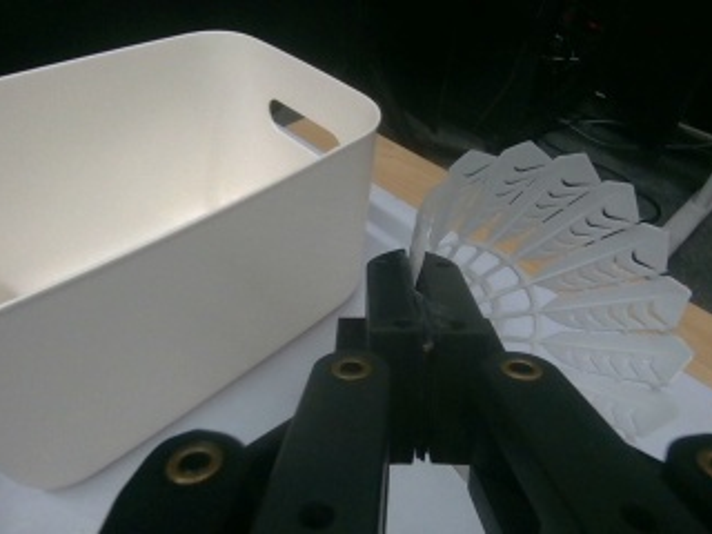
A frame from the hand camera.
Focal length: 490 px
depth of pixel (x=617, y=83):
1.67 m
measured depth of the white feathered shuttlecock at (x=568, y=277):
0.15 m
range to pixel (x=664, y=139):
1.41 m
depth reading for pixel (x=394, y=101):
1.50 m
pixel (x=557, y=72) camera depth:
1.57 m
pixel (x=490, y=183) z-depth:
0.14 m
